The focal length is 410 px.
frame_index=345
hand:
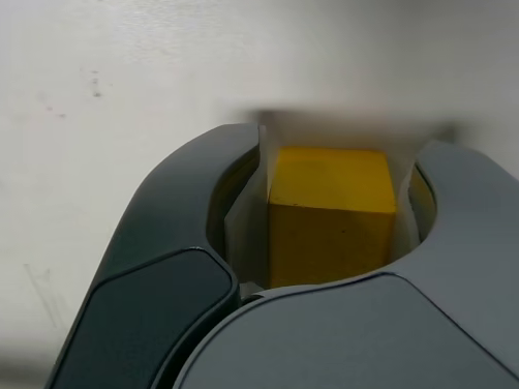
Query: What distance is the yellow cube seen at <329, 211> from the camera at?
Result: The distance between the camera and the yellow cube seen at <329, 211> comes out to 0.117 meters.
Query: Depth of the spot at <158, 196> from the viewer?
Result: Relative to the camera, the spot at <158, 196> sits at a depth of 0.089 meters.
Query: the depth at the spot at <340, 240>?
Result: By my estimate, the spot at <340, 240> is 0.121 meters from the camera.
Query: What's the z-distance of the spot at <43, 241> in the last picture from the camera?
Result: Along the camera's viewing axis, the spot at <43, 241> in the last picture is 0.200 meters out.
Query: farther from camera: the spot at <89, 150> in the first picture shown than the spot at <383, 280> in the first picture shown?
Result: yes
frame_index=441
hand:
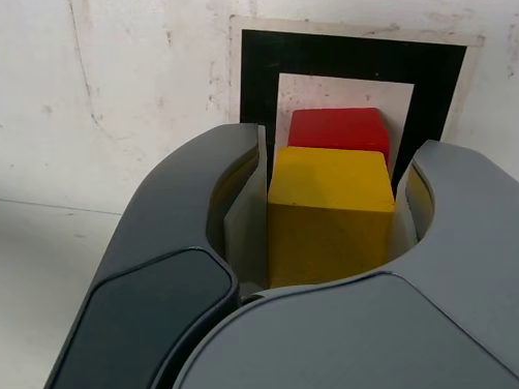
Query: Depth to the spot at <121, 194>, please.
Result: The depth of the spot at <121, 194> is 0.230 meters.
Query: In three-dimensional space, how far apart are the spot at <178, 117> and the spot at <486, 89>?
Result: The distance of the spot at <178, 117> from the spot at <486, 89> is about 0.143 meters.
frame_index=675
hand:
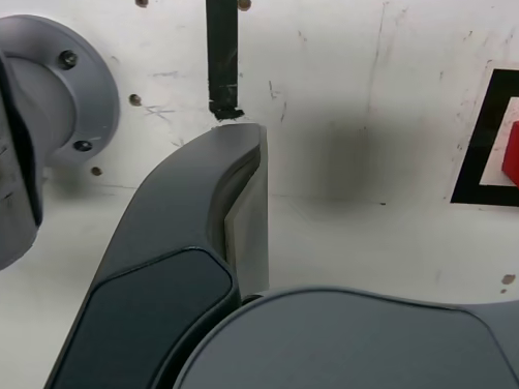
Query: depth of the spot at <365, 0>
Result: In camera coordinates, the spot at <365, 0> has a depth of 0.242 meters.
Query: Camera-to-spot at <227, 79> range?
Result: The camera depth at the spot at <227, 79> is 0.269 meters.
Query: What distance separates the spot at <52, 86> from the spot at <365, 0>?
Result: Measured point to point, the spot at <52, 86> and the spot at <365, 0> are 0.201 meters apart.
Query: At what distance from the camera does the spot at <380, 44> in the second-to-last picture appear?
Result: Measured from the camera, the spot at <380, 44> in the second-to-last picture is 0.171 meters away.
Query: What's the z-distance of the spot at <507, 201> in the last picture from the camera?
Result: Along the camera's viewing axis, the spot at <507, 201> in the last picture is 0.314 meters out.
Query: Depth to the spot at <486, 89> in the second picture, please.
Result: The camera sees the spot at <486, 89> in the second picture at a depth of 0.176 meters.
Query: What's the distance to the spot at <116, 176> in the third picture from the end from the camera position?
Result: In camera coordinates, the spot at <116, 176> in the third picture from the end has a depth of 0.171 meters.
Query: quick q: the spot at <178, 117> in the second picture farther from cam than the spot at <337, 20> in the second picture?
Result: yes
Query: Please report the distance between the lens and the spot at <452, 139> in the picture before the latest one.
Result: In camera coordinates, the spot at <452, 139> in the picture before the latest one has a depth of 0.190 meters.
